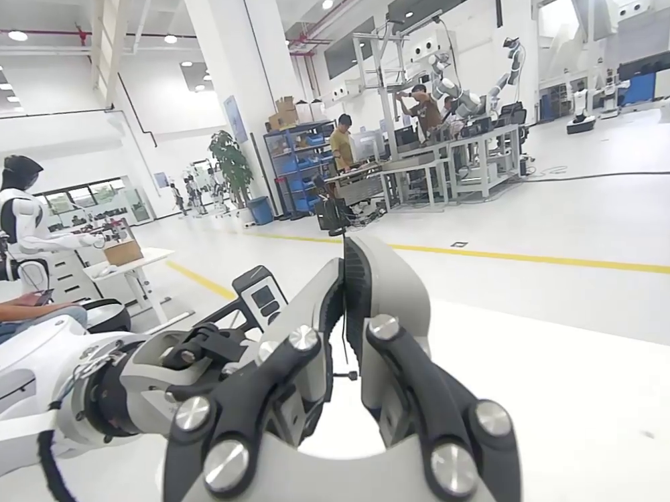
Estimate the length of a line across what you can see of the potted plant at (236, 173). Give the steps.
True size ≈ 131.9 cm
Endpoints: (217, 133), (249, 199)
Size in pixels = √((249 − 217)² + (199 − 133)²) = 73 px
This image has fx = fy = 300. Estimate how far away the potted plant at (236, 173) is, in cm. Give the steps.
Depth = focal length × true size ÷ size in pixels = 300 × 131.9 ÷ 73 = 542.1 cm
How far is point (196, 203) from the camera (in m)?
6.611
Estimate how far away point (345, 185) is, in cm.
421.3
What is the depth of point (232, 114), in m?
5.117
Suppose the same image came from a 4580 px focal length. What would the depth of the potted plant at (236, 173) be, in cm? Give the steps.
Depth = focal length × true size ÷ size in pixels = 4580 × 131.9 ÷ 73 = 8275.4 cm
